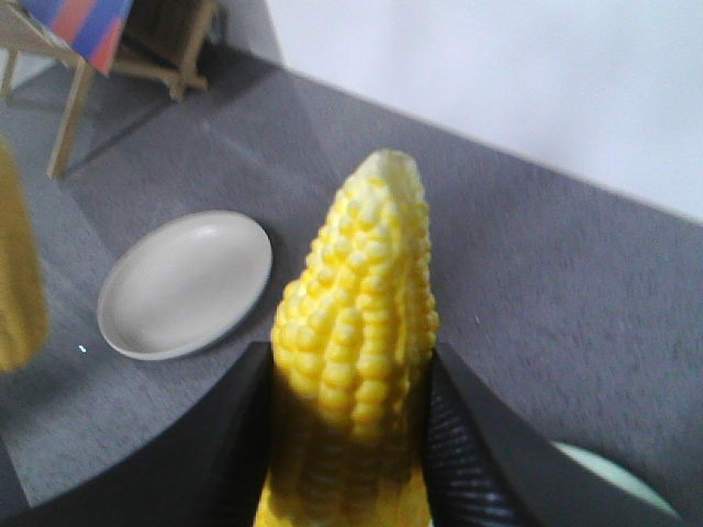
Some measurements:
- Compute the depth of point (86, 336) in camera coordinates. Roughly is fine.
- Around 62 centimetres
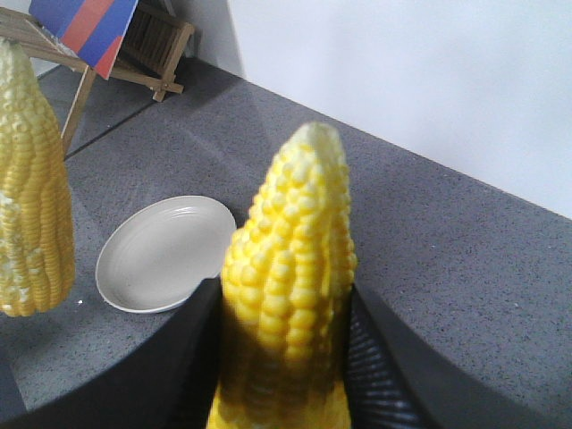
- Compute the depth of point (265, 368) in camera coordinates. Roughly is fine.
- Around 10 centimetres
